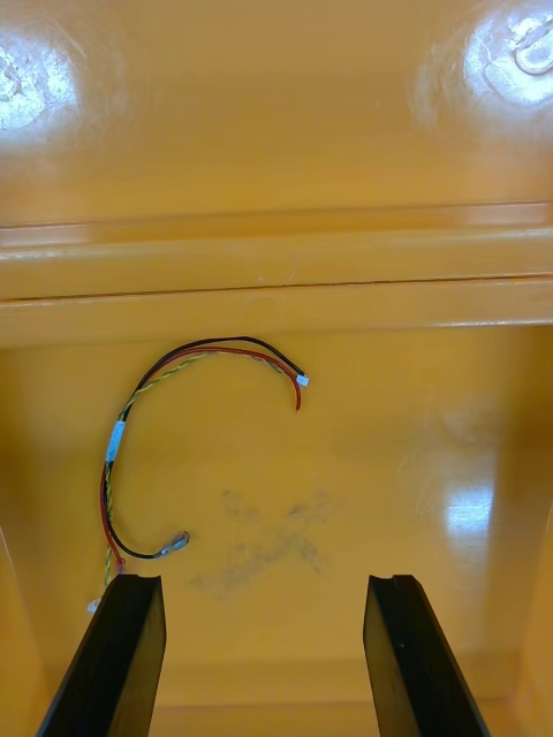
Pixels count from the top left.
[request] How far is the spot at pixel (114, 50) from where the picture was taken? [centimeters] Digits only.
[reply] 17.1
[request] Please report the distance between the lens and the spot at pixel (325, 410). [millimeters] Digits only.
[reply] 225
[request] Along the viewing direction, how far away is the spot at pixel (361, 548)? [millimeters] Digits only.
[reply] 255
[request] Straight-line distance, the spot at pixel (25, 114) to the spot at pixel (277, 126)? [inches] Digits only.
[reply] 3.9
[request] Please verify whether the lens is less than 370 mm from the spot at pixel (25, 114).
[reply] Yes
